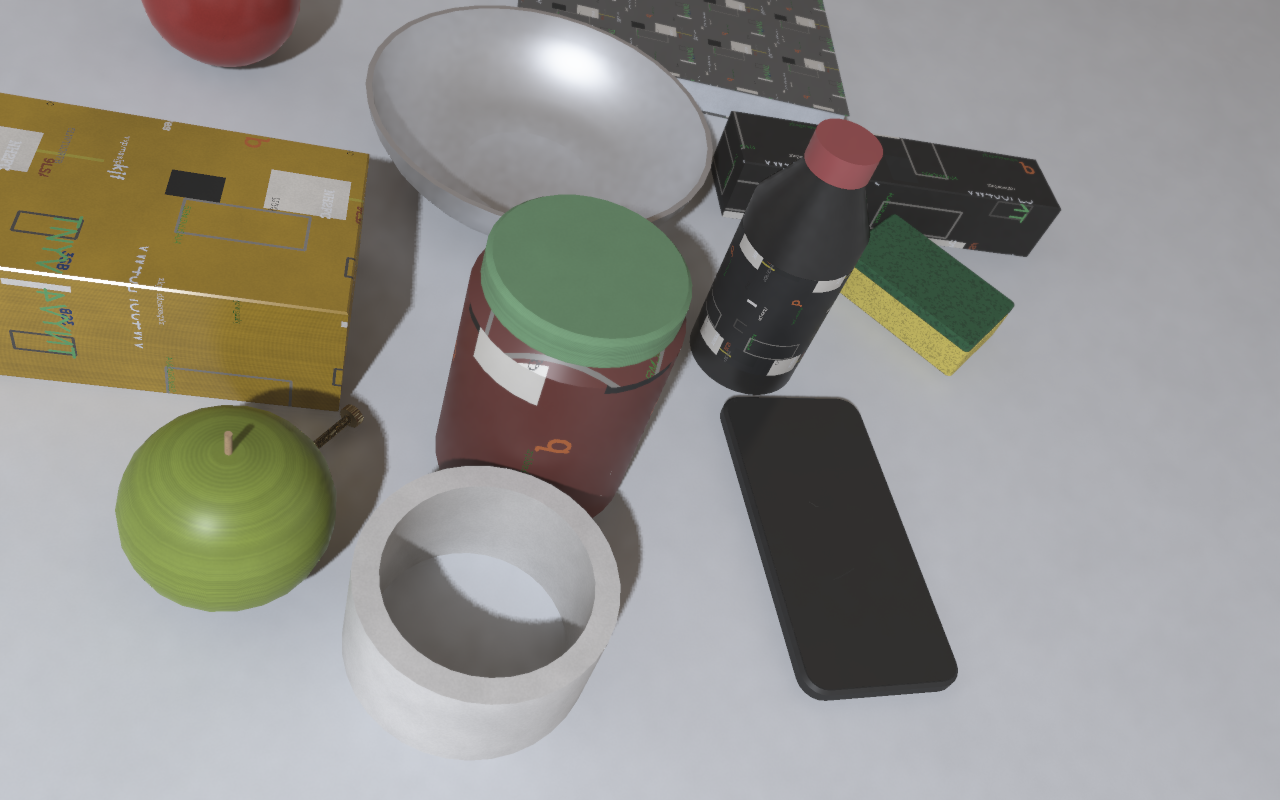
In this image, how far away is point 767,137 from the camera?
0.614 meters

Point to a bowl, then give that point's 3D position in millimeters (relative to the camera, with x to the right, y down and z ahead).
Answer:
[533,115], at (-60, -162, 627)

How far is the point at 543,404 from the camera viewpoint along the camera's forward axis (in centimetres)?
39.1

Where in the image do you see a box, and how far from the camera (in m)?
(903, 184), 0.621 m

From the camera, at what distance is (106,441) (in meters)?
0.433

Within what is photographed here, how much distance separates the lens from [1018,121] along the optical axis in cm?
78.3

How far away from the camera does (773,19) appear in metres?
0.737

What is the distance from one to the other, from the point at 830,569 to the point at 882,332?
6.72 inches

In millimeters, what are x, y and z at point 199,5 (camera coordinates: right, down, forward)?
(-215, -193, 540)

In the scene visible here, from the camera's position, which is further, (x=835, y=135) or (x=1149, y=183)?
(x=1149, y=183)

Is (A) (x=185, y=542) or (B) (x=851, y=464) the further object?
(B) (x=851, y=464)

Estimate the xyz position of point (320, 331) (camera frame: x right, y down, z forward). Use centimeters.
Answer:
(-12.5, -2.7, 43.1)

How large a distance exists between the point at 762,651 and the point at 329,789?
0.177m

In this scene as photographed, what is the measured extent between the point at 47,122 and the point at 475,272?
196 millimetres

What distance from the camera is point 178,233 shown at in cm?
42.7

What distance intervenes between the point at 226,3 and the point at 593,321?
302mm

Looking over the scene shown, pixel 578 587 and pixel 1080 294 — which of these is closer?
pixel 578 587

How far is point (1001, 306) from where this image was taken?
59.8 centimetres

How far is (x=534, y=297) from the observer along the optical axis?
375 millimetres
